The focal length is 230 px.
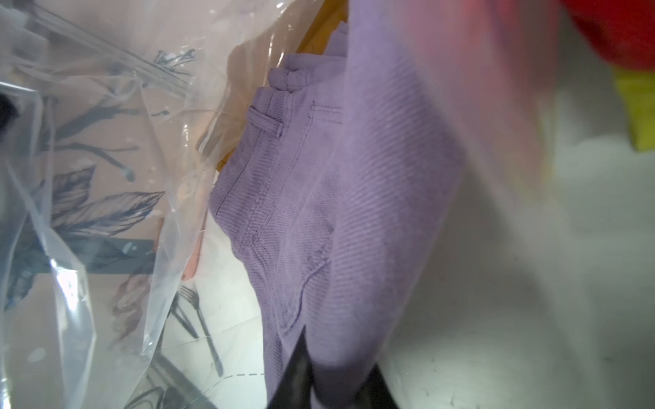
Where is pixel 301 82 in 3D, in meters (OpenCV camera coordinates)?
(-0.026, -0.108, 0.223)

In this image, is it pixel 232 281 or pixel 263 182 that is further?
pixel 232 281

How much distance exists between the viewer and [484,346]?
130 mm

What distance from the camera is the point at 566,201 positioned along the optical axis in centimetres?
11.8

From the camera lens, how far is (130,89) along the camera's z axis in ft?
2.194

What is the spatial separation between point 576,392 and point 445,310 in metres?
0.059

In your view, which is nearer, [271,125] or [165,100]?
[271,125]

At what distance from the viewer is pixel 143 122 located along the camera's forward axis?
2.220ft

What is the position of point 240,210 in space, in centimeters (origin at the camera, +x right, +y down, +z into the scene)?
(-8.4, 0.7, 21.9)

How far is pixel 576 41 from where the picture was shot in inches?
4.88

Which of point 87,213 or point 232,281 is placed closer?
point 232,281

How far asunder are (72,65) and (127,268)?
506mm

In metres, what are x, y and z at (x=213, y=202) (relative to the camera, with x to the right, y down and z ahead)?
(-0.123, 0.000, 0.244)

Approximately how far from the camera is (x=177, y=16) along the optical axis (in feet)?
1.886

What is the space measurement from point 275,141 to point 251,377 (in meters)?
0.259

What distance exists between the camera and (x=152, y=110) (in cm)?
70.0

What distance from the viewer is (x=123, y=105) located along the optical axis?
2.136 feet

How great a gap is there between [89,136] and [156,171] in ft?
0.510

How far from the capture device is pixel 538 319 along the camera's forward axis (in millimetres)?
117

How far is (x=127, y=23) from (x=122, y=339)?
747 millimetres

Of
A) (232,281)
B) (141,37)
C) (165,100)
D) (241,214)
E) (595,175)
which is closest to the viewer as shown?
(595,175)

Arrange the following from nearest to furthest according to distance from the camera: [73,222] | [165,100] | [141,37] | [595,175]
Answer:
[595,175] → [73,222] → [141,37] → [165,100]

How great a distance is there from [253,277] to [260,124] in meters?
0.146
